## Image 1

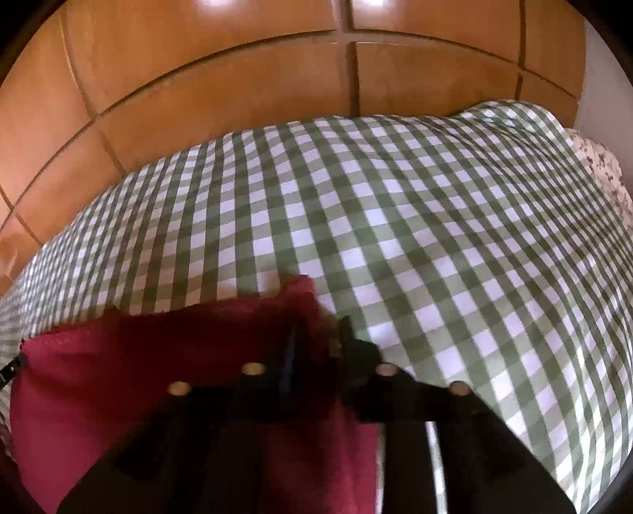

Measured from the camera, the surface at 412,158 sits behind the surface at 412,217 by 0.042 m.
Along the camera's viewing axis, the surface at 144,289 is 0.168 m out.
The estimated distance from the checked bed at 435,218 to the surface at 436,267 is 0.050 m.
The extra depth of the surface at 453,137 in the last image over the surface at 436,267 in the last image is 0.086 m.
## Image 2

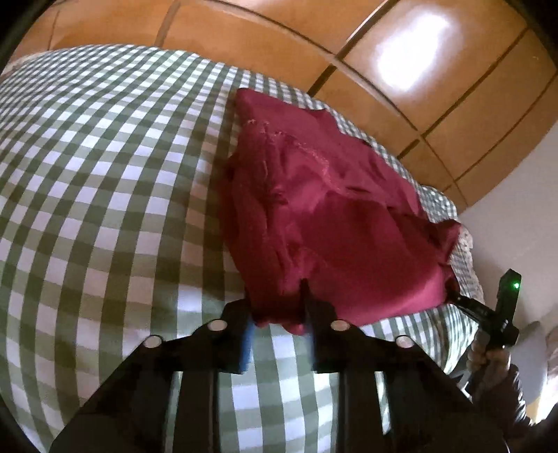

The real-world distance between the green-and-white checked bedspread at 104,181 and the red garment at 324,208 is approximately 0.188 m.
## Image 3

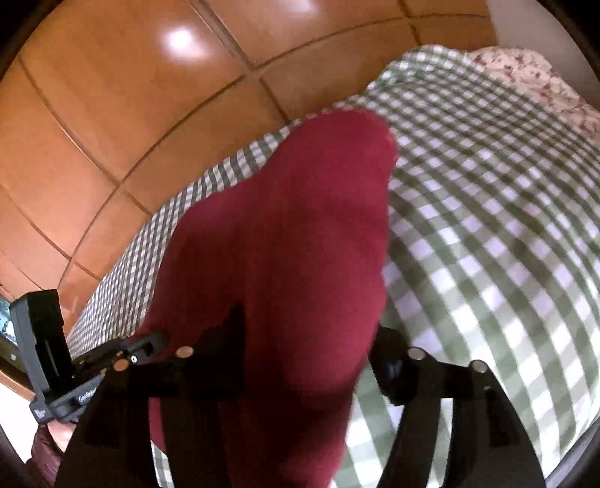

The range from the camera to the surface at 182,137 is 0.424 m.
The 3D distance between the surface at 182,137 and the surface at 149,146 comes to 0.087 m.
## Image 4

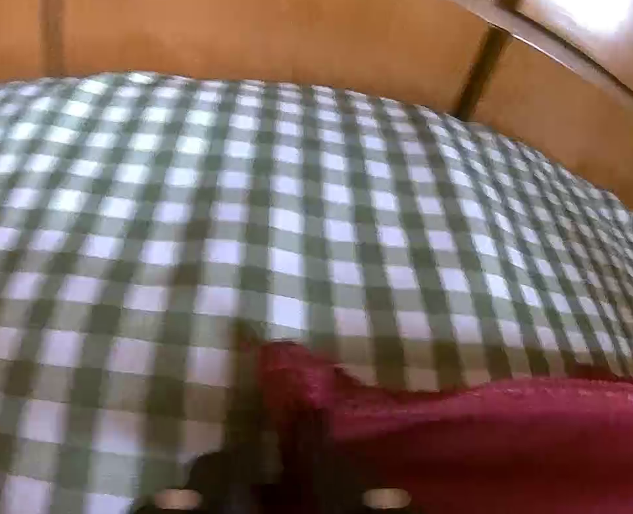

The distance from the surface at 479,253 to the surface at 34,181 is 0.263 m.
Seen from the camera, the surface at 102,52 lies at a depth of 0.304 m.
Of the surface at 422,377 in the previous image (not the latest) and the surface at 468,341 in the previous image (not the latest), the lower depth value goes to the surface at 422,377 in the previous image (not the latest).
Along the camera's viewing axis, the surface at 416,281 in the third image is 0.137 m out.
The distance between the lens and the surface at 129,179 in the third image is 0.450 m.
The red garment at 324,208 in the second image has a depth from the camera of 0.192 m.
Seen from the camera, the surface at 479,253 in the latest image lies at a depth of 0.231 m.
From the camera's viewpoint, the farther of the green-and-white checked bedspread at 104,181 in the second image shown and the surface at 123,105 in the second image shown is the surface at 123,105 in the second image shown.
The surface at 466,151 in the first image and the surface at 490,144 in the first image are 0.065 m apart.
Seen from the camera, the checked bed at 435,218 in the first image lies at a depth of 0.176 m.
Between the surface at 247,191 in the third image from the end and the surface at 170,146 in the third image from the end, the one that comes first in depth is the surface at 247,191 in the third image from the end.
